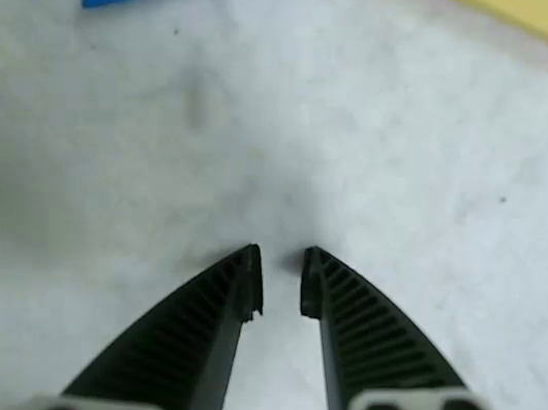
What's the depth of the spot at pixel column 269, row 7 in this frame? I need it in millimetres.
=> approximately 102 mm
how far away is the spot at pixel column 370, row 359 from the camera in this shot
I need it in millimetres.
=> approximately 88 mm
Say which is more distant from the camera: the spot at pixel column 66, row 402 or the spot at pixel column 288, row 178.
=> the spot at pixel column 288, row 178
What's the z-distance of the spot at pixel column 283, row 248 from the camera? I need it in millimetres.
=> approximately 121 mm
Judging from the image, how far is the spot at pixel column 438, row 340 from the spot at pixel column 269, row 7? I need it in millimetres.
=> approximately 98 mm
